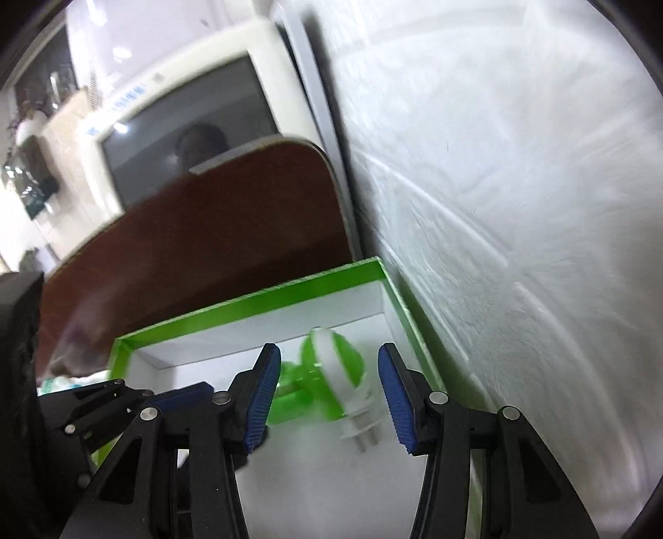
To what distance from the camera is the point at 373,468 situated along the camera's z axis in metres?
0.140

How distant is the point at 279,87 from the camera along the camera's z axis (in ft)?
0.494

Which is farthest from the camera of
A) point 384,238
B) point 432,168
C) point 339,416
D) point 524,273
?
point 384,238

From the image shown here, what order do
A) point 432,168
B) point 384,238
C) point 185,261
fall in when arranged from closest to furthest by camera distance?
point 432,168 → point 185,261 → point 384,238

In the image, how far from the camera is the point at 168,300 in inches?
7.39

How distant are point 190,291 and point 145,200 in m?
0.084

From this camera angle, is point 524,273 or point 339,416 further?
point 339,416

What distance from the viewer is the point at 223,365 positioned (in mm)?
223

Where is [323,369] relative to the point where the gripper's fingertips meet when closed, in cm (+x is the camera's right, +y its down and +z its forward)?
(-0.5, 1.1, 0.7)

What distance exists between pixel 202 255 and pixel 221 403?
13.0 cm

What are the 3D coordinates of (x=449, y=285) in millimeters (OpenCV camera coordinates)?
(66, 1, 130)

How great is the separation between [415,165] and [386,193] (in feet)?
0.178

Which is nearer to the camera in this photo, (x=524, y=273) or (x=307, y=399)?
(x=524, y=273)

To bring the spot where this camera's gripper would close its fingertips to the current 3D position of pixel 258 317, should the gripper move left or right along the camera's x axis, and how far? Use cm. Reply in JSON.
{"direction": "left", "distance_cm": 5.8}

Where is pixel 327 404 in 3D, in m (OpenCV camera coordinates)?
(-0.001, 0.071, 0.139)

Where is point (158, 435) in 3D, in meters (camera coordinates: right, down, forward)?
(-0.051, 0.046, 0.053)

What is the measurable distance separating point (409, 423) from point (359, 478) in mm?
111

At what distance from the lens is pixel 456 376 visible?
0.495 feet

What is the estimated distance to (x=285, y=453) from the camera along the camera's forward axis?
159 millimetres

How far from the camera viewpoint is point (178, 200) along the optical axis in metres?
0.141

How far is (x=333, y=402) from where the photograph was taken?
0.137 meters

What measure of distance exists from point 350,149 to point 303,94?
0.210ft

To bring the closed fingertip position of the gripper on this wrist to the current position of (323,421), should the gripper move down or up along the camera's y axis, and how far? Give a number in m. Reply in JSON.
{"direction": "down", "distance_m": 0.067}

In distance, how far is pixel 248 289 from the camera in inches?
7.95

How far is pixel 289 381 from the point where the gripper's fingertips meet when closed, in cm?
4.5

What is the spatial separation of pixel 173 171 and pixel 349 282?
0.553ft
